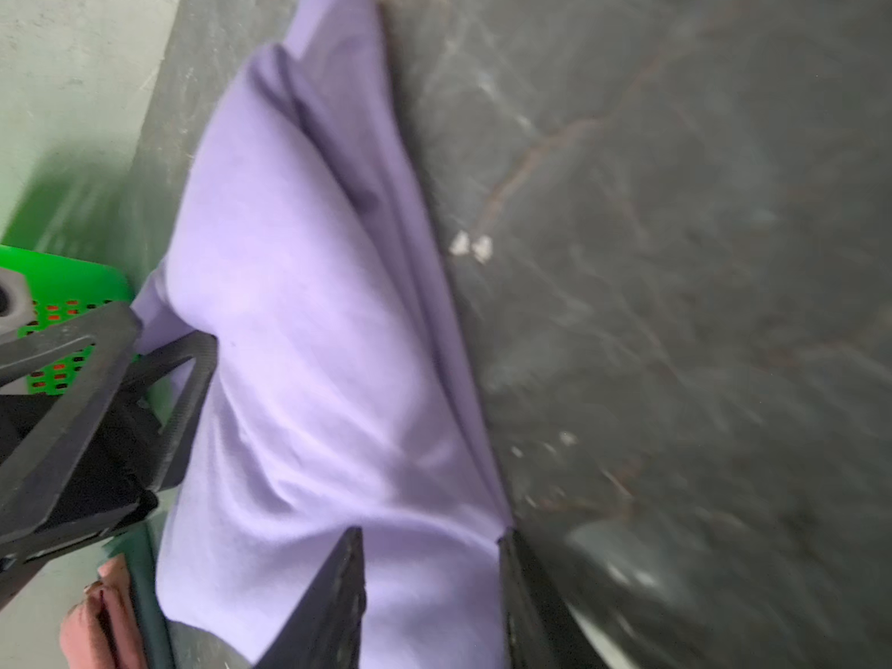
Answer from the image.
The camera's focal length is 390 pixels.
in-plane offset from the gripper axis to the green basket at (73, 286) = 28.9 cm to the left and 2.7 cm down
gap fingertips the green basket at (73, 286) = 37.4 cm
